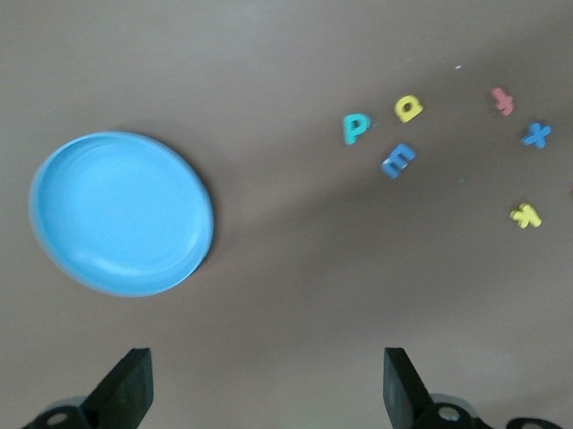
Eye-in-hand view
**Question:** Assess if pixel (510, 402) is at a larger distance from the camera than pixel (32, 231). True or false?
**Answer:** true

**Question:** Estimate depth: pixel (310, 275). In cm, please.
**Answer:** 49.9 cm

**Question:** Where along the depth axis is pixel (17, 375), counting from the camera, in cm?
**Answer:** 54.7 cm

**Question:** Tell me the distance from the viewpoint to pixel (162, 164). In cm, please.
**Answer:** 43.9 cm

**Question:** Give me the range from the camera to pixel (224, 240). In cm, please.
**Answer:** 48.1 cm

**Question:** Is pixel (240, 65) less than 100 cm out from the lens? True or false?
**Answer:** true

